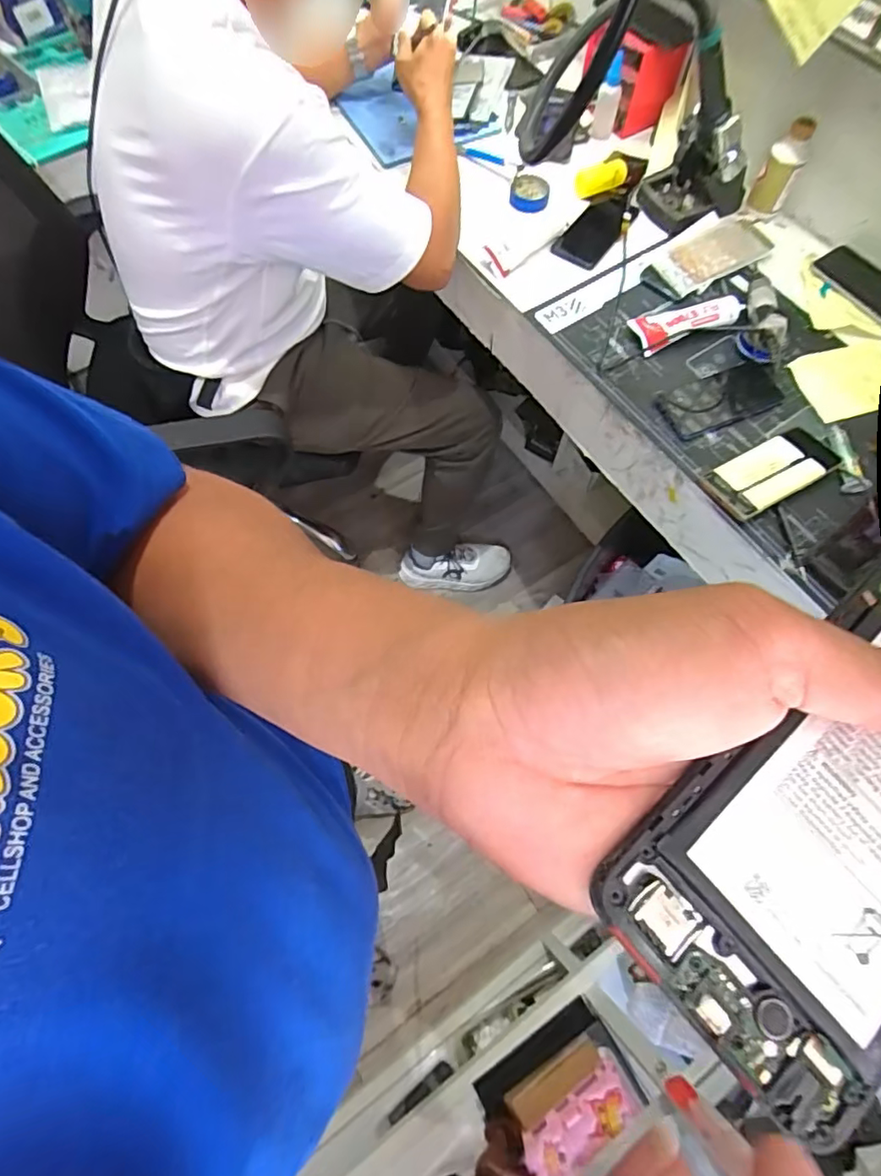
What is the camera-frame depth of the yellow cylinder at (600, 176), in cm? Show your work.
Edge pixels: (573, 187), (627, 169)
Real span across the view ≈ 9.0 cm
Span in the image = √((627 - 573)² + (187 - 169)²) = 57 px
Focal length ≈ 560 px
Distance from the camera = focal length × real span / span in the image = 560 × 9.0 / 57 = 88.4 cm
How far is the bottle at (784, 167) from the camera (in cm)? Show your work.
Edge pixels: (808, 116), (756, 217)
Real span across the view ≈ 16.3 cm
Span in the image = √((808 - 756)² + (217 - 116)²) = 114 px
Distance from the camera = focal length × real span / span in the image = 560 × 16.3 / 114 = 80.1 cm
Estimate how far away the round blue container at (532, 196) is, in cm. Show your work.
Edge pixels: (509, 193), (549, 193)
Real span across the view ≈ 6.2 cm
Span in the image = 549 - 509 = 40 px
Distance from the camera = focal length × real span / span in the image = 560 × 6.2 / 40 = 86.8 cm
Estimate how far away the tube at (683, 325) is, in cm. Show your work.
Edge pixels: (635, 338), (741, 302)
Real span across the view ≈ 15.1 cm
Span in the image = √((741 - 635)² + (338 - 302)²) = 112 px
Distance from the camera = focal length × real span / span in the image = 560 × 15.1 / 112 = 75.5 cm
